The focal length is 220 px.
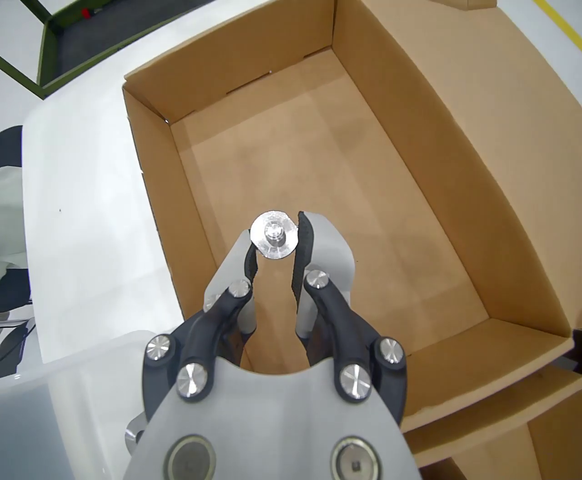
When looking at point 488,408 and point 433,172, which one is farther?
point 433,172

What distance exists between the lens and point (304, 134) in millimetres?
218

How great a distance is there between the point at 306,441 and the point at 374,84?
243 mm

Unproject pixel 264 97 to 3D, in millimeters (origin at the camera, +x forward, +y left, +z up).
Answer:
(232, 22, 144)

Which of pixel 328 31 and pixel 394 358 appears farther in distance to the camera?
pixel 328 31

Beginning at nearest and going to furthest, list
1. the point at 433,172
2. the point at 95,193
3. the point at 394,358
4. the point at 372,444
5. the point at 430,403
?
the point at 372,444 → the point at 394,358 → the point at 430,403 → the point at 433,172 → the point at 95,193

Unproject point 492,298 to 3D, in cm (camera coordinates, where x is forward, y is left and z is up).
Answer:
(15.5, -16.0, -5.2)

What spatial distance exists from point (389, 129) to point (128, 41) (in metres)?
0.65

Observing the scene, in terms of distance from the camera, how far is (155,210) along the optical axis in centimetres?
15.8

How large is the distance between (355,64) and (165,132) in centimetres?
20.6

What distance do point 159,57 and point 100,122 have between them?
0.519ft

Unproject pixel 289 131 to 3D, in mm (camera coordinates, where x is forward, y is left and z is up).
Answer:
(221, -5, 102)

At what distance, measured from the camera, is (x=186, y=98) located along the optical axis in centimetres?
22.3

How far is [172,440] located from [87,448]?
0.966 ft

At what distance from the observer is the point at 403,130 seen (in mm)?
181

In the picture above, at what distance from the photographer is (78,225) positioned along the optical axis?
247 mm

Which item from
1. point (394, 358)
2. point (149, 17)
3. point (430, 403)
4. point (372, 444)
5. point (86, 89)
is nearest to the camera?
point (372, 444)

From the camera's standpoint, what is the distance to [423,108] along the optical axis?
0.497 feet

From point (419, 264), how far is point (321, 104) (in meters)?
0.18

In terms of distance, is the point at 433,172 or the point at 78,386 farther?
the point at 78,386

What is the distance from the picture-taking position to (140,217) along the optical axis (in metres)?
0.23

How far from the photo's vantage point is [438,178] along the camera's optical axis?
0.17m

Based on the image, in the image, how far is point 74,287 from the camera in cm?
23.4
